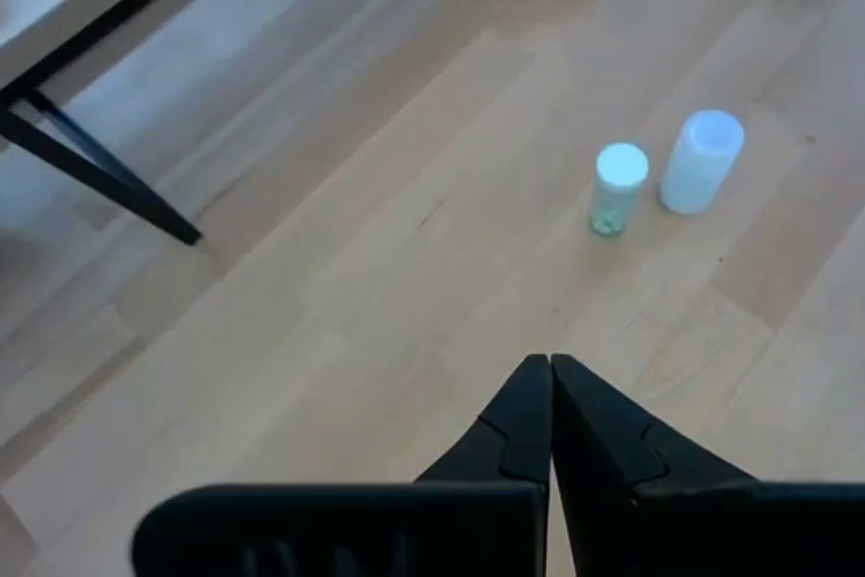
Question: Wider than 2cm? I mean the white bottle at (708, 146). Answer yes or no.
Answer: Yes.

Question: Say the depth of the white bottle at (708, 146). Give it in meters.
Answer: 0.27m.

